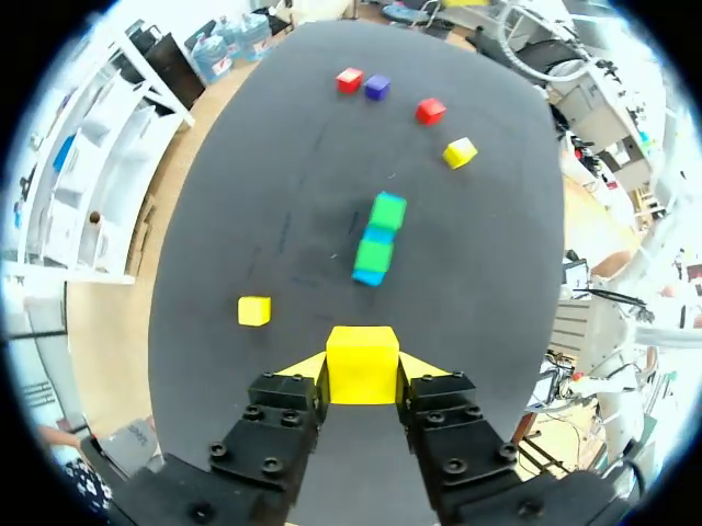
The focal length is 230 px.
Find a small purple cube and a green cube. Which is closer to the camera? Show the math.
Small purple cube: pixel (376, 84), depth ≈ 27.8 cm
Green cube: pixel (388, 207), depth ≈ 23.2 cm
Depths: 23.2 < 27.8
Closer: green cube
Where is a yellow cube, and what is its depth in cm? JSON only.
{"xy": [255, 307], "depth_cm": 24.9}
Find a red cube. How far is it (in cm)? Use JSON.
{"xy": [430, 110], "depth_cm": 27.8}
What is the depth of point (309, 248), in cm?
28.6
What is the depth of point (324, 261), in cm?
28.5
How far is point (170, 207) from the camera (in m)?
0.972
